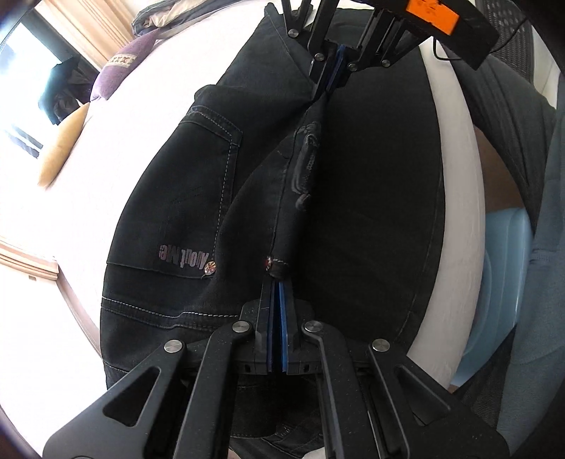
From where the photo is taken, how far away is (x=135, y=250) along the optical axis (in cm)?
11.7

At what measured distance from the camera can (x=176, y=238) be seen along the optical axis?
0.13m

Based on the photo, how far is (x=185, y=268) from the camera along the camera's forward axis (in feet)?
0.41

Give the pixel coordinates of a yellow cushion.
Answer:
(60, 155)

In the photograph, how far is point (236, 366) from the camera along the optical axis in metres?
0.07

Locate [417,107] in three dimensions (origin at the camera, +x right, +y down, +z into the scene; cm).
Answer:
(14.1, -12.1, 16.1)

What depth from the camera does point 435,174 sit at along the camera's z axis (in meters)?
0.14

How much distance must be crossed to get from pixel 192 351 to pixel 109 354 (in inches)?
3.48

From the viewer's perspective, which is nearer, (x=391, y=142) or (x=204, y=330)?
(x=204, y=330)

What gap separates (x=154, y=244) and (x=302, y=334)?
101 millimetres

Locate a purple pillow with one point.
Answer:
(124, 64)

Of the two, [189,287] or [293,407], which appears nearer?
[293,407]

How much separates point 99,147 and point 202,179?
452mm

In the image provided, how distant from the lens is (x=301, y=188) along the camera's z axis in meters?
0.13

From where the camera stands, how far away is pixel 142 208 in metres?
0.12

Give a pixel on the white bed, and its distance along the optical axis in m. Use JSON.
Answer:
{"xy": [106, 148], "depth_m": 0.331}

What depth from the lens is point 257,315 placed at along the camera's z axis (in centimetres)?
9.0

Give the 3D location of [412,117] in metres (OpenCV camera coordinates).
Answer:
(0.130, -0.107, 0.160)

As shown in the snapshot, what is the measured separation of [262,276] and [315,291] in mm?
32

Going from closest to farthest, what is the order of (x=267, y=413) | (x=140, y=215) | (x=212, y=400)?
1. (x=212, y=400)
2. (x=267, y=413)
3. (x=140, y=215)
